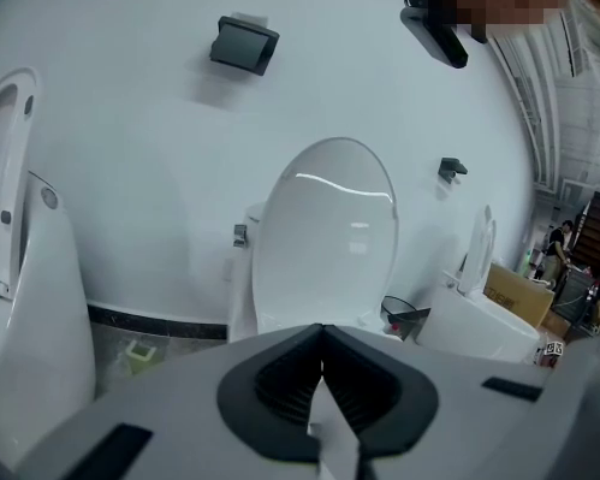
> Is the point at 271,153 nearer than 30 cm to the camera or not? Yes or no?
no
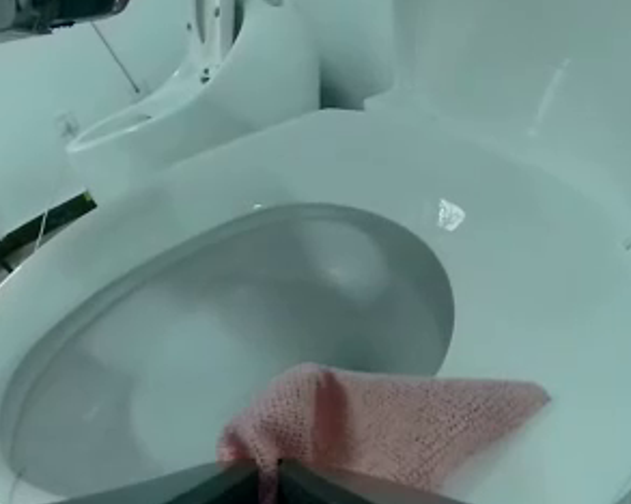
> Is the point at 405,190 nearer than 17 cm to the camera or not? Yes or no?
no
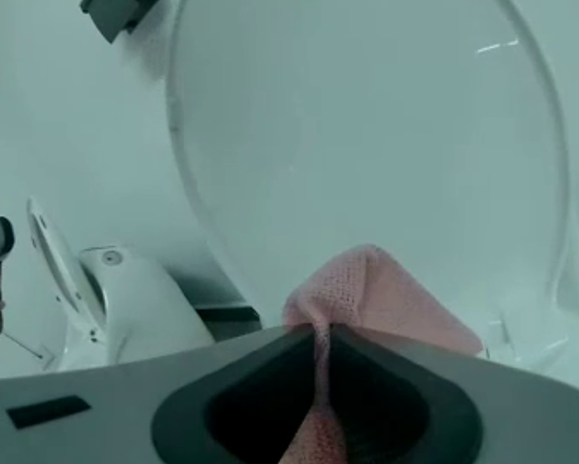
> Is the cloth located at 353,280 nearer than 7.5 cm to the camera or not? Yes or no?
no
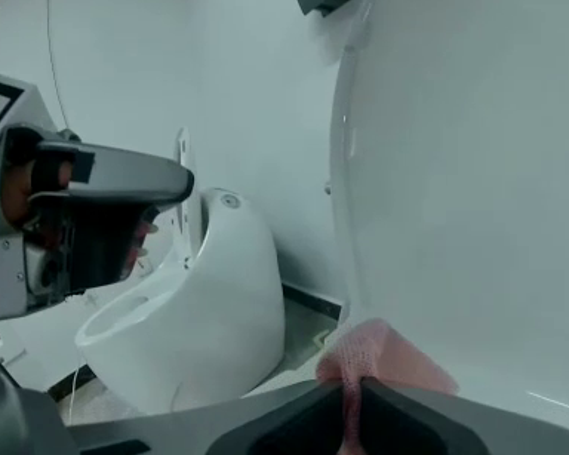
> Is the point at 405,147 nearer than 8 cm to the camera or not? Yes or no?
no
